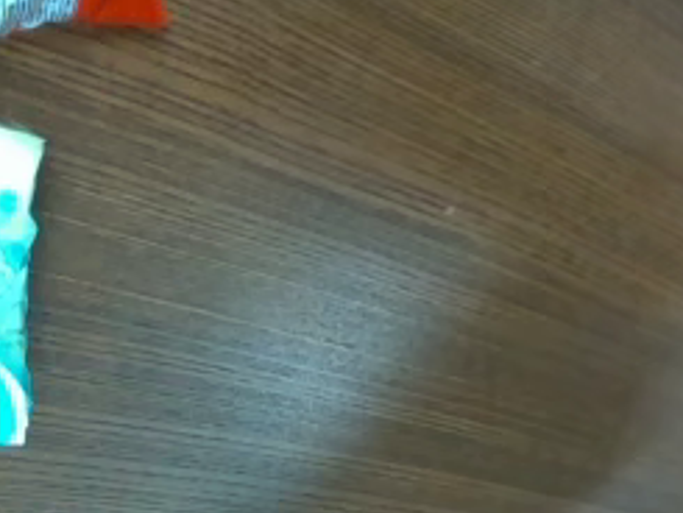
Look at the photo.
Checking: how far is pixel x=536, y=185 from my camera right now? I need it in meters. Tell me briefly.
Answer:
The camera is separated from pixel x=536, y=185 by 0.333 m.
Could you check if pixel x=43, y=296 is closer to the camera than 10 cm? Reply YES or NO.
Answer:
NO
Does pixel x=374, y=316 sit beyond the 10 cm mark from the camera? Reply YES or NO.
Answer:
YES
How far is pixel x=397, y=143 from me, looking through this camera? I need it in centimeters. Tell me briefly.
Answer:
The z-distance from the camera to pixel x=397, y=143 is 29.1 cm.
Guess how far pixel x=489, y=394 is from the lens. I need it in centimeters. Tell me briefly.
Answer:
The camera sees pixel x=489, y=394 at a depth of 33.6 cm.
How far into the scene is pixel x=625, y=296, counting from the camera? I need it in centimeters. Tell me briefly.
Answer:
Pixel x=625, y=296 has a depth from the camera of 37.5 cm.
